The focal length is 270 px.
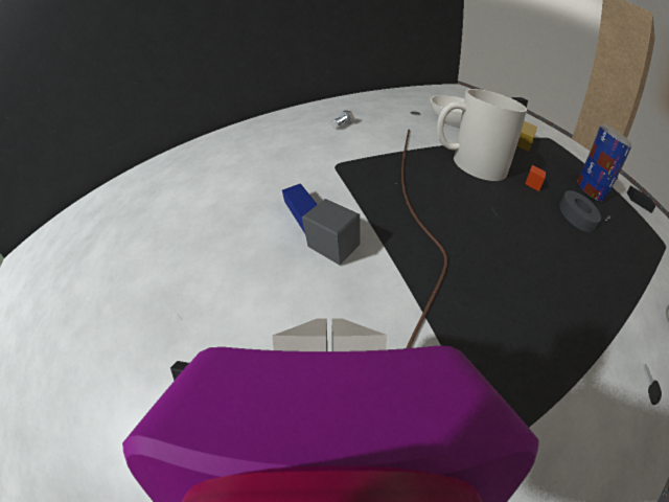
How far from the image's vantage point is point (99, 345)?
0.190 m

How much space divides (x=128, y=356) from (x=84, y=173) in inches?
20.44

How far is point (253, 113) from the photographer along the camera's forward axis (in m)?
0.546

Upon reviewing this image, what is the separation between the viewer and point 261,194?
1.079ft

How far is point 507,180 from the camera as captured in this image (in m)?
0.323

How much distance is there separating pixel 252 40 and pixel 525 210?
59.6cm

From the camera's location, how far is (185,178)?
384mm

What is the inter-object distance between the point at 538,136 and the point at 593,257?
385mm

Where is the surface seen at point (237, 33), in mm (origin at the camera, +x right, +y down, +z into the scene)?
(-202, -452, 398)

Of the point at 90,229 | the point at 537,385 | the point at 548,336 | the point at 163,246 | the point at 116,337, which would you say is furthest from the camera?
the point at 90,229

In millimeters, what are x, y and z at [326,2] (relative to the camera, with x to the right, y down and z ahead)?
(-18, -566, 418)

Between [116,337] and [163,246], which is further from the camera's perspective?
[163,246]

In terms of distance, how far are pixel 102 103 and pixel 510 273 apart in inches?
29.17

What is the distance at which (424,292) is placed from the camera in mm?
217

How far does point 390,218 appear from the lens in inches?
11.06

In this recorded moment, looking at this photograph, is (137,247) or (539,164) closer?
(137,247)

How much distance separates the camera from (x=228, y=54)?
0.423 m
